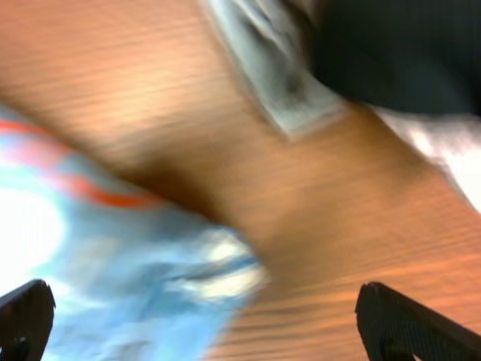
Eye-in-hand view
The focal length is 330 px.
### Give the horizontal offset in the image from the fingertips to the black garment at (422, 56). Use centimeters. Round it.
Right: 6 centimeters

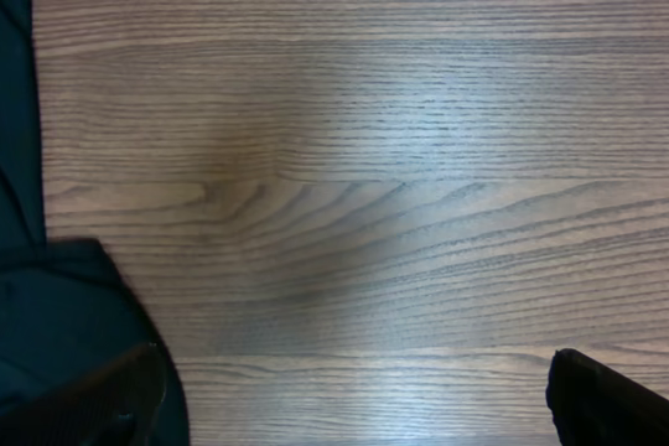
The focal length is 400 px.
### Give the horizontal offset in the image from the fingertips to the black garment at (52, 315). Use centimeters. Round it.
Left: 20 centimeters

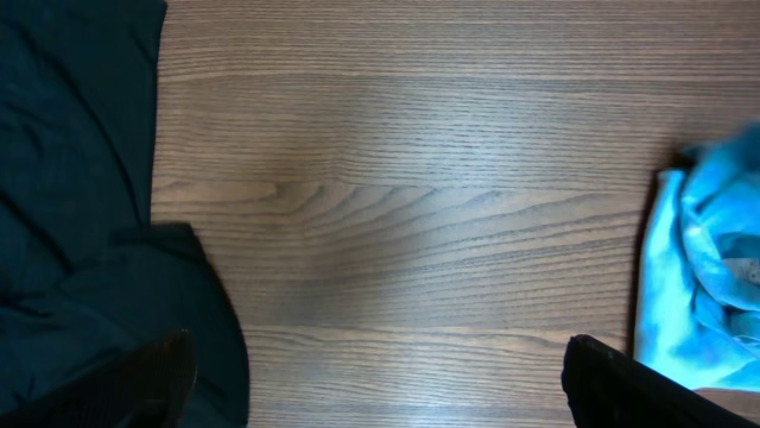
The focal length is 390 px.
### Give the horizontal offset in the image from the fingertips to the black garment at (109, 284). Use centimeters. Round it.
Left: 22 centimeters

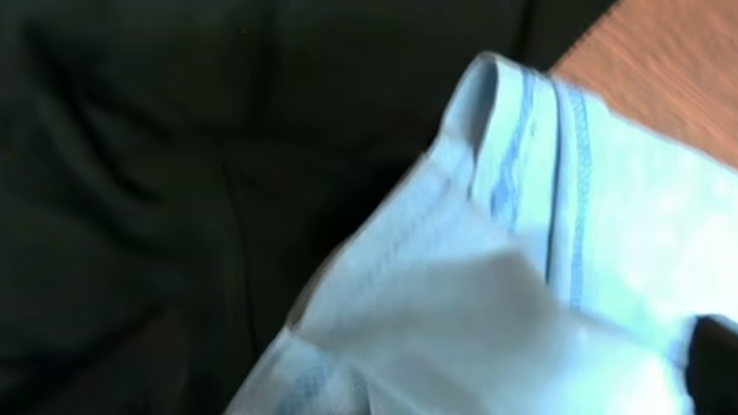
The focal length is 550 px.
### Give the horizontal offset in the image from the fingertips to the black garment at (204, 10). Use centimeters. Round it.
Left: 7 centimeters

